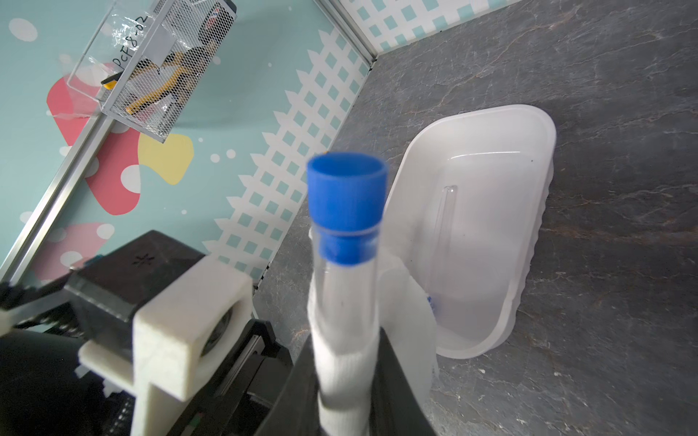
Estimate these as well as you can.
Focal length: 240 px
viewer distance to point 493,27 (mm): 414
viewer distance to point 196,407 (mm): 117
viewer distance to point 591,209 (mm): 230
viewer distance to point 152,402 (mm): 83
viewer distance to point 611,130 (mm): 243
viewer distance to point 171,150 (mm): 543
